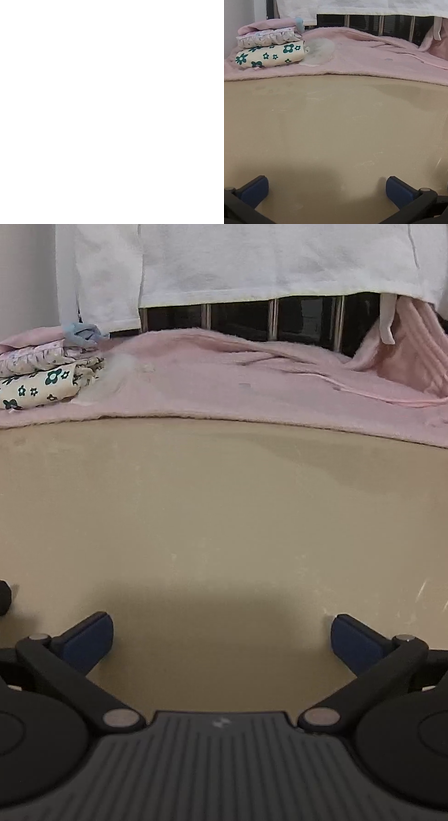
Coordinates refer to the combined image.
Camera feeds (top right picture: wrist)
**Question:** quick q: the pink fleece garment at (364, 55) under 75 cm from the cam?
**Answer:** Yes.

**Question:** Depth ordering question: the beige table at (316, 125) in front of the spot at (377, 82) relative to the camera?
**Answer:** Yes.

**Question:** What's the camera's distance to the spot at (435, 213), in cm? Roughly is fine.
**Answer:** 7 cm.

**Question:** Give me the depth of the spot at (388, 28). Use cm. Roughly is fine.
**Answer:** 66 cm.

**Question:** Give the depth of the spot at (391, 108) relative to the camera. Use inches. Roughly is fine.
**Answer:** 11 in.

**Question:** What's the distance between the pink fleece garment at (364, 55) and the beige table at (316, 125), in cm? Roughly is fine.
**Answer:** 30 cm.

